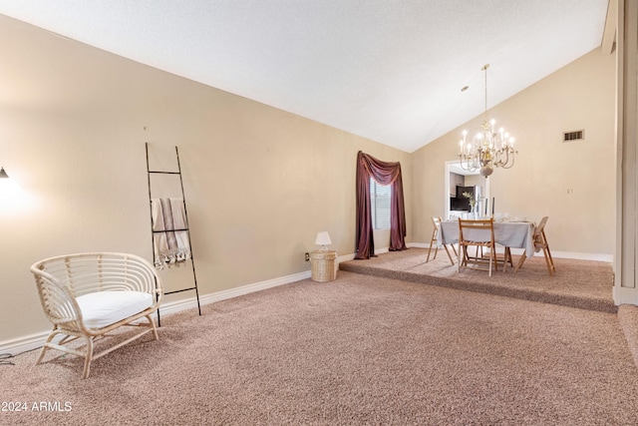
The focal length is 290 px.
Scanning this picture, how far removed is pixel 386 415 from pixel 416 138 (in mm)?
5993

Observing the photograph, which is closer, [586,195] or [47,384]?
[47,384]

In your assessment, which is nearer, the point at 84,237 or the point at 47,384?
the point at 47,384

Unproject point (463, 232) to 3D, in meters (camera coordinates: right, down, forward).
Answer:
(2.14, 0.30, 4.26)

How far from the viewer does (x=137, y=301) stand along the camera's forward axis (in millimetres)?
2230

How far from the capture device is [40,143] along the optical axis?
2.42m

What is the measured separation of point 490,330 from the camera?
98.5 inches

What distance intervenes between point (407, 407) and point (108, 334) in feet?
8.55

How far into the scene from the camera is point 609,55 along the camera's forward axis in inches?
194

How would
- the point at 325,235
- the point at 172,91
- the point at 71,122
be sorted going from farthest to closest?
the point at 325,235
the point at 172,91
the point at 71,122

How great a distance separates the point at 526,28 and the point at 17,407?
20.4 ft

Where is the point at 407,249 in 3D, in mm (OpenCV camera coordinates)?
(2022, 845, 6586)

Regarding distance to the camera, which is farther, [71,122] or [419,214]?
[419,214]

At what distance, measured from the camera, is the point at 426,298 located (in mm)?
3430

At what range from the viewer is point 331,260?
171 inches

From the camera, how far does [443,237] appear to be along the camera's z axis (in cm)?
460

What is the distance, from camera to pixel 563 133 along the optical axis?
533cm

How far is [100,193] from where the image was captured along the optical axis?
8.85 ft

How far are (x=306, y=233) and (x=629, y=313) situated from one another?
11.8 ft

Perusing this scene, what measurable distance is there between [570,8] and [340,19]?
323 centimetres

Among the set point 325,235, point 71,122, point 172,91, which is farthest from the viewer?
point 325,235

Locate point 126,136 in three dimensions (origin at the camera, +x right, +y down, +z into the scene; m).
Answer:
(-1.91, -0.76, 2.84)

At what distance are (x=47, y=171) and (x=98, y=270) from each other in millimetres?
947
